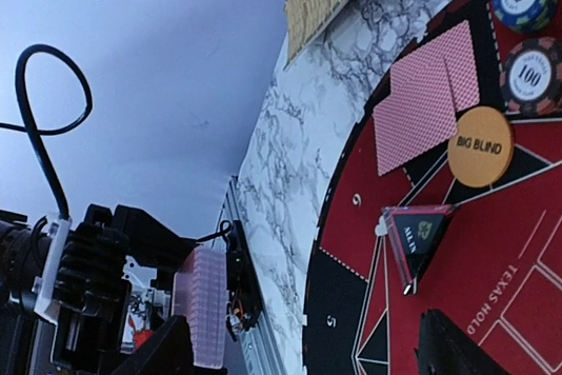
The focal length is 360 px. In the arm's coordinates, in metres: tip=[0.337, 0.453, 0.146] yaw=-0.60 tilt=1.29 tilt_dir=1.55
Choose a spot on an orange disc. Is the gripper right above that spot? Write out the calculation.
Orange disc: at (482, 146)
Going straight down, the gripper lands at: (534, 303)
Gap right in the image ≈ -0.010 m
Gap up in the image ≈ 0.093 m
Image right, in the arm's axes = (cos(yaw), sin(yaw)) = (cos(-0.60), sin(-0.60)) = (0.825, -0.565)
Image up, in the arm's axes = (-sin(yaw), cos(yaw)) = (0.565, 0.825)
Move = gap right × image right + gap up × image up = -0.010 × (0.825, -0.565) + 0.093 × (0.565, 0.825) = (0.044, 0.082) m
New position = tip + move = (0.337, 0.453) + (0.044, 0.082) = (0.381, 0.535) m
Length of the move = √(0.044² + 0.082²) = 0.093 m
Lined up (within 0.02 m)? 0.093 ≥ 0.02, so no
